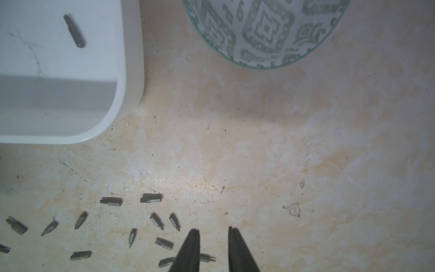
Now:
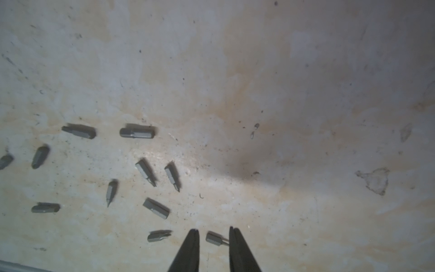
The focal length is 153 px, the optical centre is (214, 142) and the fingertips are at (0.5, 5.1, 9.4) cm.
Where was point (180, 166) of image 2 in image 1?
[179, 215]
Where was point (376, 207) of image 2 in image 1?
[297, 224]
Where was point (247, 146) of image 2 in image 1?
[219, 199]
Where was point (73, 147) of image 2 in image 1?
[105, 211]
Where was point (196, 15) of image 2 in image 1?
[184, 137]
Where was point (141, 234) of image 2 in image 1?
[153, 263]
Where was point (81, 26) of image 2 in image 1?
[116, 144]
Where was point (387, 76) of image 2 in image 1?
[286, 159]
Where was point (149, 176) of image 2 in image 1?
[159, 224]
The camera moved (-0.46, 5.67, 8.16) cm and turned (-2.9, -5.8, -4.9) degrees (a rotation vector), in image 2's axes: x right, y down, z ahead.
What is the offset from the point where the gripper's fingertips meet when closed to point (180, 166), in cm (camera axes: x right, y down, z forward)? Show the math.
In image 1: (179, 215)
Lens distortion: small, but non-square pixels can throw off triangulation
Depth by eye ≈ 12.7 cm
Right of the camera = (x - centre x) × depth / focal length = (180 - 214) × 12.7 / 153 = -2.8 cm
Down from the camera = (y - centre y) × depth / focal length = (166 - 142) × 12.7 / 153 = 2.0 cm
From the fingertips = (right, down, depth) - fingertips = (-2.8, 2.0, 12.7) - (0.5, 5.1, 9.4) = (-3.3, -3.1, 3.3) cm
Between the fingers? no
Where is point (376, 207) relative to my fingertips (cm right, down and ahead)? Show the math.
In image 1: (297, 224)
Lens distortion: small
Corrected for the turn = (297, 224) rotated by (2.9, 5.8, 4.9) degrees = (308, 226)
Parallax in x = 308 - 376 = -68 px
Pixels from centre = 308 - 214 = 94 px
Depth = (focal length × move right - pixels from centre × move ahead) / parallax = (153 × (-0.46) - 94 × 8.16) / (-68) = (-70.38 - 767.04) / (-68) = -837.42 / (-68) = 12.3 cm
Right of the camera ≈ 13.1 cm
Down from the camera ≈ 4.9 cm
From the fingertips = (right, down, depth) - fingertips = (13.1, 4.9, 12.3) - (0.5, 5.1, 9.4) = (12.6, -0.2, 2.9) cm
Between the fingers? no
